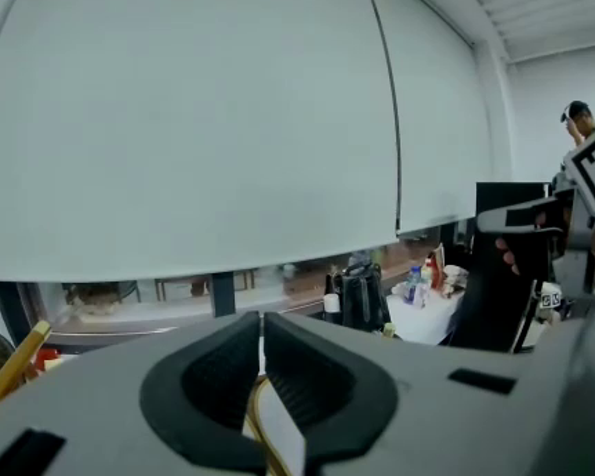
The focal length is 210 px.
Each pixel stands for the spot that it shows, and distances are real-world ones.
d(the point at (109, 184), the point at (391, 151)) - 113.6 centimeters
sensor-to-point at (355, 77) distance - 76.4 centimeters
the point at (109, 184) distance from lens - 43.3 centimeters
